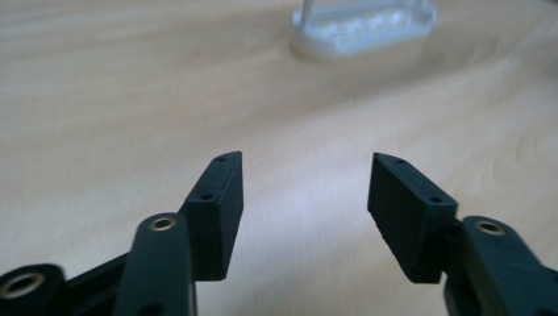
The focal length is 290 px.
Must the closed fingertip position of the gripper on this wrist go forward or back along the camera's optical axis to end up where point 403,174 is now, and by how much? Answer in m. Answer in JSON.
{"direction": "back", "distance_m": 0.029}

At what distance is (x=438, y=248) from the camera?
7.2 cm

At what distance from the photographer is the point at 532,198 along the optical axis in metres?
0.18

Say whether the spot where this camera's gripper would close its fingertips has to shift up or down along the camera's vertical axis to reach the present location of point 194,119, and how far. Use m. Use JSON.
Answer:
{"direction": "up", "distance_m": 0.035}

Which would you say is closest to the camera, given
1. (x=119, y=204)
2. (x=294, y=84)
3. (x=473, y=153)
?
(x=119, y=204)

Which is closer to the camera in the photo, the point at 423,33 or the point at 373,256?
the point at 373,256

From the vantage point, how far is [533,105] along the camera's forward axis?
0.813ft

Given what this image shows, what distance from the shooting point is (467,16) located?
372 millimetres

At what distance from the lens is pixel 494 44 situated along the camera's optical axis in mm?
322

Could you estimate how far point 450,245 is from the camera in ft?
0.22

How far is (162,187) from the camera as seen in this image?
163 mm

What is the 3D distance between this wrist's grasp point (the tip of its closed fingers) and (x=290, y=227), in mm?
51

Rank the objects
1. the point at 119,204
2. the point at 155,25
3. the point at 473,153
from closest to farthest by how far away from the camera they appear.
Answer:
the point at 119,204 < the point at 473,153 < the point at 155,25

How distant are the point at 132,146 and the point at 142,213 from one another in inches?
2.01

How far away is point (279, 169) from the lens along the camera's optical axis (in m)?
0.18

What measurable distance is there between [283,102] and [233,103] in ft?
0.13

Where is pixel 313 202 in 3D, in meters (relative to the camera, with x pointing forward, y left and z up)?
(0.166, -0.020, -0.025)

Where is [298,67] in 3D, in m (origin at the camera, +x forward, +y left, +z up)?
(0.256, -0.017, 0.081)

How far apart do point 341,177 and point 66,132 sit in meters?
0.18

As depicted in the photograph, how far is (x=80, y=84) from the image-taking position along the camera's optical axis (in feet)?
0.71

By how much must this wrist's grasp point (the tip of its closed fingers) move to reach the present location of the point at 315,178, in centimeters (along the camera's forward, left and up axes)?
(6.4, -1.3, -0.5)

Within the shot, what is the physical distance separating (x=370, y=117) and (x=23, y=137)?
0.23 meters

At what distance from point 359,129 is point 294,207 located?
8.4cm

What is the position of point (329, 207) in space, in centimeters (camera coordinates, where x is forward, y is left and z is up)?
(16.5, -2.9, -2.8)

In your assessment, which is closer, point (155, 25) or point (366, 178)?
point (366, 178)

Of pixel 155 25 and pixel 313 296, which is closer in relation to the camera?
pixel 313 296
